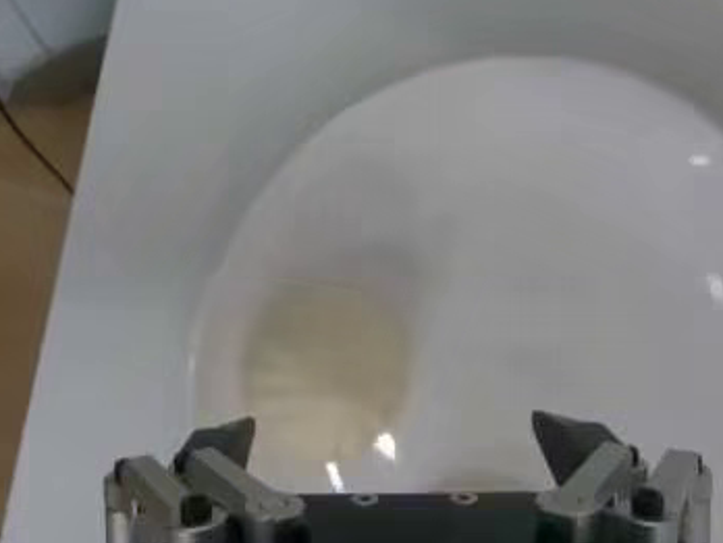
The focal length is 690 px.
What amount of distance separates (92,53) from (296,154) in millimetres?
661

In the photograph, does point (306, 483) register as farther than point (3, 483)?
No

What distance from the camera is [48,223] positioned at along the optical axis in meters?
1.04

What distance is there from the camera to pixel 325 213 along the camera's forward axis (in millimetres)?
316

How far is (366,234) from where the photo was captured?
0.32 metres

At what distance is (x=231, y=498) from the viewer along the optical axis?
16.1 centimetres

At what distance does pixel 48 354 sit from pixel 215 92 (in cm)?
14.3

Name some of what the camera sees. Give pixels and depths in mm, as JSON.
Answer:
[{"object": "plate", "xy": [570, 231], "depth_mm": 333}]

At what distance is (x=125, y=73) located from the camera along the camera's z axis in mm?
312

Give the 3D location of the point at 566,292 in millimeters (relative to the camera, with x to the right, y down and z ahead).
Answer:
(100, 10, 337)

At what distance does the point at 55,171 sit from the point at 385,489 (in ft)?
2.86

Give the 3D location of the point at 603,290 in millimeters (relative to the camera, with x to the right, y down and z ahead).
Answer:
(120, 9, 339)

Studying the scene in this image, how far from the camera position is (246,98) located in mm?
318

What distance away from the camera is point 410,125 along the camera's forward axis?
1.026ft

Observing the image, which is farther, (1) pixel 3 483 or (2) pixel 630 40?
(1) pixel 3 483

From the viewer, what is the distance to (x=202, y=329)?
0.31 metres

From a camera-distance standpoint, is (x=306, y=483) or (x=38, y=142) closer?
(x=306, y=483)

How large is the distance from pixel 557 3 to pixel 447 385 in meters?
0.19
